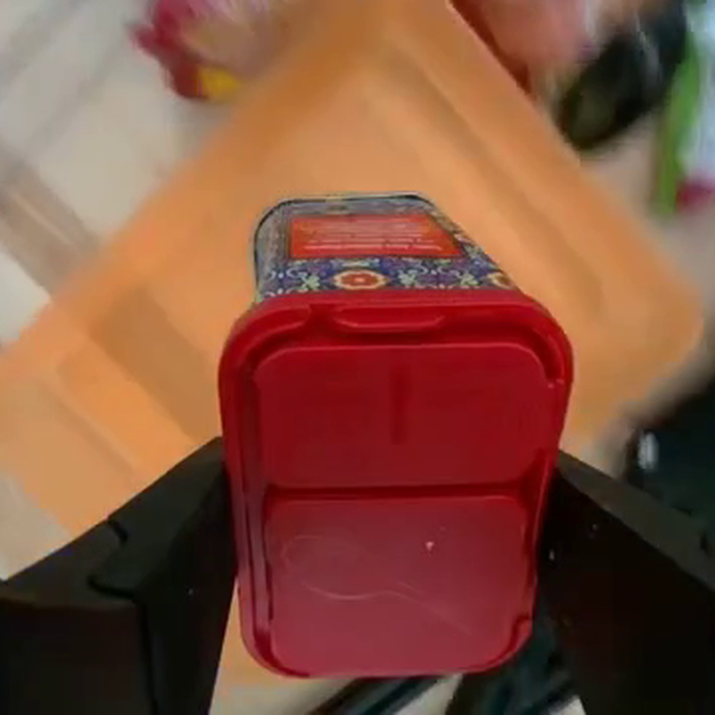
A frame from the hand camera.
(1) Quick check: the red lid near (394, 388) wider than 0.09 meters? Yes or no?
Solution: No.
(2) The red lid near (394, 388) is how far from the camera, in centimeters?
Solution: Roughly 8.2 centimeters.
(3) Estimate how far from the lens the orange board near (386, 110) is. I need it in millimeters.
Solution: It's about 293 millimeters away.
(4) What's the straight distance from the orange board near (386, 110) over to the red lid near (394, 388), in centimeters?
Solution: Estimated: 24.2 centimeters.
